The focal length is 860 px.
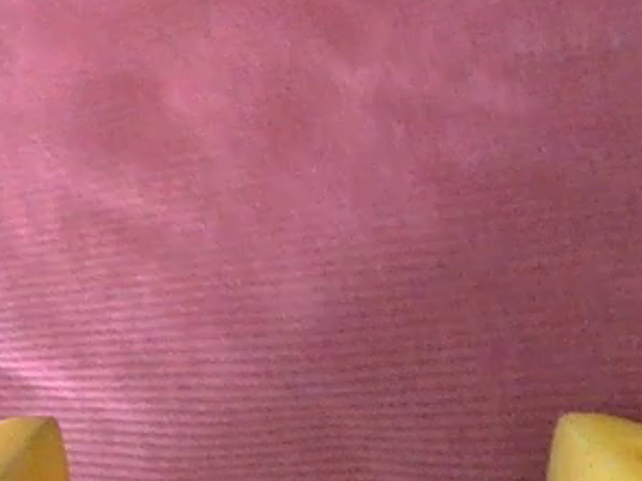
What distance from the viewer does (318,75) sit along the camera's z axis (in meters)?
0.113

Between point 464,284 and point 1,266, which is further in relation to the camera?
point 1,266

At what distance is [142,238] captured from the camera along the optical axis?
0.132 metres

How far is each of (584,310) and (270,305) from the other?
0.043 meters

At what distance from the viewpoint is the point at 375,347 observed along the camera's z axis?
4.57 inches

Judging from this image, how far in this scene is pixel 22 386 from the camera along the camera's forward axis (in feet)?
0.495

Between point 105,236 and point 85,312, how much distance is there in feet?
0.046

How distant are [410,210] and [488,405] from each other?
0.026 m

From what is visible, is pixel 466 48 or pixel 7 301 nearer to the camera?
pixel 466 48

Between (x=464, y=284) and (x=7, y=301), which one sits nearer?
(x=464, y=284)

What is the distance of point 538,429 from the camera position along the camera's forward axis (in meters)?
0.108

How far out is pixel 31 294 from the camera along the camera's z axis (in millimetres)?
146

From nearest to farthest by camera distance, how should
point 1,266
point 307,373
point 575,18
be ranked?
point 575,18 < point 307,373 < point 1,266

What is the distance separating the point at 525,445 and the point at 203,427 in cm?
4.9

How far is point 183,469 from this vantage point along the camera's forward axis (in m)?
0.135

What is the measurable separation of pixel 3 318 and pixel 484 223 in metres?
0.089

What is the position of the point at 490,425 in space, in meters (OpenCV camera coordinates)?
(0.021, 0.023, 0.111)

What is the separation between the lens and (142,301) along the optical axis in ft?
0.441

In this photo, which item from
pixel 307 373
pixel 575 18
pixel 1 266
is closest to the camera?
pixel 575 18

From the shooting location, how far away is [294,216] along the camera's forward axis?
0.119 meters

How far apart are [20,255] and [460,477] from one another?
0.266 feet

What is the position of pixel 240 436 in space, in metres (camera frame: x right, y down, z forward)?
(-0.012, 0.028, 0.129)

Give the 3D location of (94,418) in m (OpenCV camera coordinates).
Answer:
(-0.037, 0.029, 0.143)
